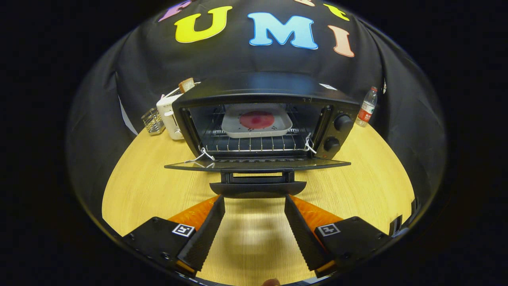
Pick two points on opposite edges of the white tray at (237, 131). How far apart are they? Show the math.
Actual span: about 15.2 cm
Opposite edges: (222, 121), (289, 118)
Span in the image = sqrt((289 - 222)^2 + (121 - 118)^2) = 67 px
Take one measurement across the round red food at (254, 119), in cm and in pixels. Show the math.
Actual span: about 7.9 cm
Opposite edges: (239, 119), (274, 119)
Span in the image = 274 - 239 = 35 px
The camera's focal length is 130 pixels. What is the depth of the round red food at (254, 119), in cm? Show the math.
Distance = focal length * actual span / span in the image = 130 * 7.9 / 35 = 29.3 cm
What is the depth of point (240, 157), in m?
0.242
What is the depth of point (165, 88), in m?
0.540
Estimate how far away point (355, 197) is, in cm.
21.5
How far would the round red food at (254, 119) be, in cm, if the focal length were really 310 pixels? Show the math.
Distance = focal length * actual span / span in the image = 310 * 7.9 / 35 = 70.0 cm
